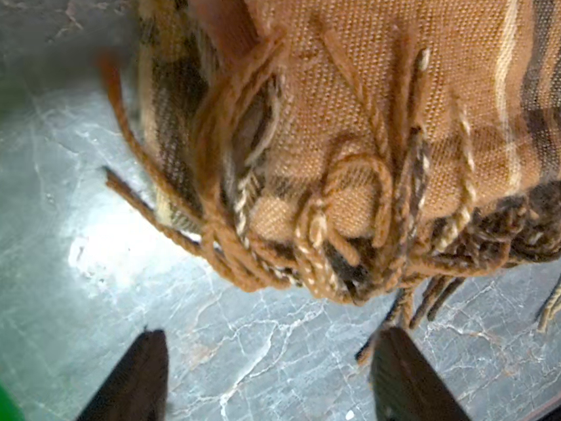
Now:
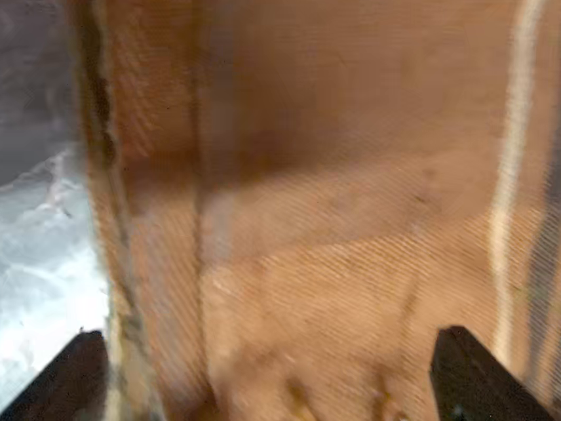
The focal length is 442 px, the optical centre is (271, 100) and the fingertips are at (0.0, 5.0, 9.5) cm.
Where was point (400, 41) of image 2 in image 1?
out of view
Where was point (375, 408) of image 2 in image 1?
[396, 46]
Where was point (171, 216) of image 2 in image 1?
out of view
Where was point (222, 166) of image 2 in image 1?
out of view
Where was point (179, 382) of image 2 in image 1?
out of view
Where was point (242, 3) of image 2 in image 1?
out of view
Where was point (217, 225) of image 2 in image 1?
out of view
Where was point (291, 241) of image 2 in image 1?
out of view
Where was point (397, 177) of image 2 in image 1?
out of view
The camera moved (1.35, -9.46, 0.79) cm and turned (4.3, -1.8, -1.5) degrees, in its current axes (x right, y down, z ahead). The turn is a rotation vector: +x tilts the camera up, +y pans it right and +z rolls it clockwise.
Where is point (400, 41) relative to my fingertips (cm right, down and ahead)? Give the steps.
Match in image 1: out of view, so can't triangulate
Estimated depth ~ 13.0 cm
Right of the camera = (x - centre x) * depth / focal length = (400 - 271) * 13.0 / 442 = 3.8 cm
Down from the camera = (y - centre y) * depth / focal length = (41 - 100) * 13.0 / 442 = -1.7 cm
Offset = (right, down, depth) - fingertips = (3.8, -1.7, 13.0) - (0.0, 5.0, 9.5) = (3.8, -6.7, 3.5) cm
Would closing now pinch that exact spot? no
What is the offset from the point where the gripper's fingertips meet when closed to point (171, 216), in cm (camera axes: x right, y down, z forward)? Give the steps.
Match in image 1: out of view, so can't triangulate
Estimated depth ~ 12.0 cm
Right of the camera ~ -2.7 cm
Down from the camera ~ 3.0 cm
Offset = (right, down, depth) - fingertips = (-2.7, 3.0, 12.0) - (0.0, 5.0, 9.5) = (-2.7, -2.0, 2.5) cm
Would closing now pinch that exact spot? no
